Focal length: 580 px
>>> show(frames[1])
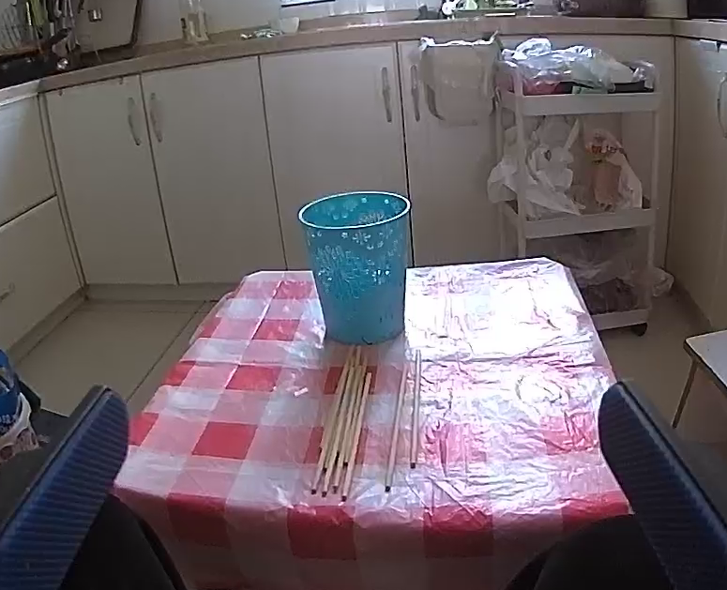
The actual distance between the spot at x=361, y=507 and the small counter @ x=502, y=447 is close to 14cm.
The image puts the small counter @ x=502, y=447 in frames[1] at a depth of 51cm.
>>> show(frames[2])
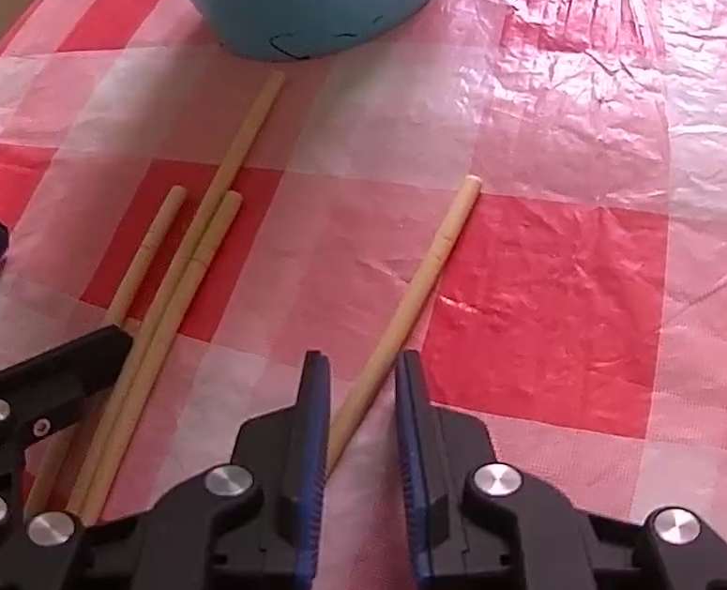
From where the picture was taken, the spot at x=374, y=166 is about 16cm away.
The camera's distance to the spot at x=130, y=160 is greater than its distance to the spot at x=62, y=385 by 6cm.
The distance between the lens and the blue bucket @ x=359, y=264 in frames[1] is 65cm.
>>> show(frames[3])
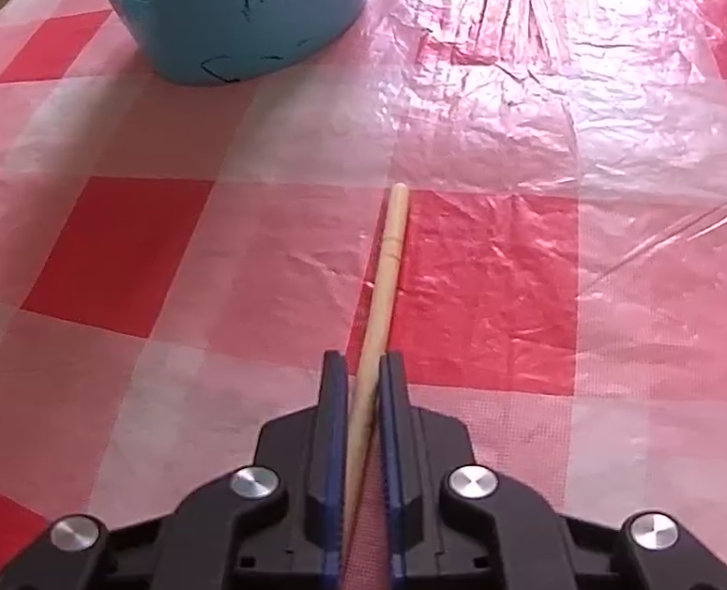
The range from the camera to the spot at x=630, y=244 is 14cm.
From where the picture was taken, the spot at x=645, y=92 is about 16cm away.
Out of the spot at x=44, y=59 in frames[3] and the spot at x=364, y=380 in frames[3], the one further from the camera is the spot at x=44, y=59 in frames[3].
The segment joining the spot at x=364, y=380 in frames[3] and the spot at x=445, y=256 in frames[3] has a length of 4cm.
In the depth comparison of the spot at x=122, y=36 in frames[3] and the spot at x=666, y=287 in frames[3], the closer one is the spot at x=666, y=287 in frames[3].
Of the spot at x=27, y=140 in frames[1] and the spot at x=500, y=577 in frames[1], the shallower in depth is the spot at x=500, y=577 in frames[1].
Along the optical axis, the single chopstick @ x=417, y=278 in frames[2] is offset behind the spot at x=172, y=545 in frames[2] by 8cm.
